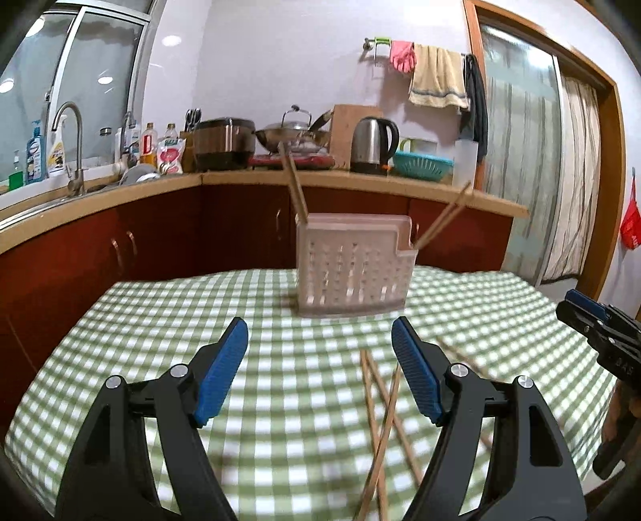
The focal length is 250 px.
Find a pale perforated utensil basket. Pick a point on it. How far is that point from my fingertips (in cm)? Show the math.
Where the fingertips would meet: at (320, 323), depth ~ 13.1 cm
Pale perforated utensil basket: at (357, 261), depth ~ 33.8 cm
Forward = object depth - fingertip depth = 33.8 - 13.1 = 20.7 cm
Right of the fingertips ~ 5.0 cm
Down from the fingertips ~ -3.1 cm
Distance = sqrt(forward**2 + right**2 + down**2) = sqrt(20.7**2 + 5.0**2 + (-3.1)**2) = 21.5 cm
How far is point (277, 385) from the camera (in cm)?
24.6
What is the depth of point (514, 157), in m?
1.141
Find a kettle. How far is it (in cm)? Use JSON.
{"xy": [372, 149], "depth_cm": 83.2}
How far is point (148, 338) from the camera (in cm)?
27.9
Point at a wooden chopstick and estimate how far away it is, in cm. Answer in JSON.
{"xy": [365, 371], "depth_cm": 26.8}
